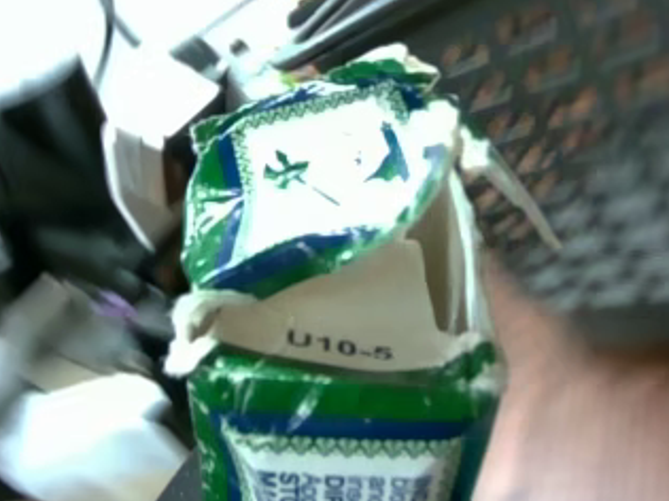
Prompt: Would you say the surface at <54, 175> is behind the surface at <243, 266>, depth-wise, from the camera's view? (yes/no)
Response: yes

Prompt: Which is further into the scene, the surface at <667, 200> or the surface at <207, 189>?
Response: The surface at <667, 200> sits farther back.

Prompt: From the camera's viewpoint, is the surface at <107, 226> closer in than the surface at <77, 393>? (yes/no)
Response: yes

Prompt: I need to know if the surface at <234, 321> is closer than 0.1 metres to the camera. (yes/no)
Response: yes

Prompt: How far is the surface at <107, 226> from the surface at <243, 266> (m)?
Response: 0.288 metres or so.

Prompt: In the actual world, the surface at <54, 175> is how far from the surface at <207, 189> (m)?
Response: Approximately 0.283 metres.

